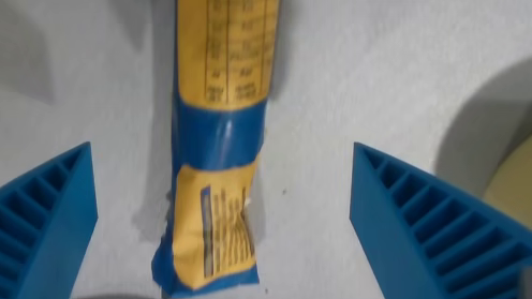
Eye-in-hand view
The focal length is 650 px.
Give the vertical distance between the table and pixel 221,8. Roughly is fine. It's 4 centimeters up.
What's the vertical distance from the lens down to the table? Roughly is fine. It's 23 centimeters up.
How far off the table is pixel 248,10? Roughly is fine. It's 4 centimeters up.
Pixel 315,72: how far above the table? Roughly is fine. It's 0 centimeters up.
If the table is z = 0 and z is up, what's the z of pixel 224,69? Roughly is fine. Its height is 4 centimeters.
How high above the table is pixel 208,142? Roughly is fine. It's 3 centimeters up.
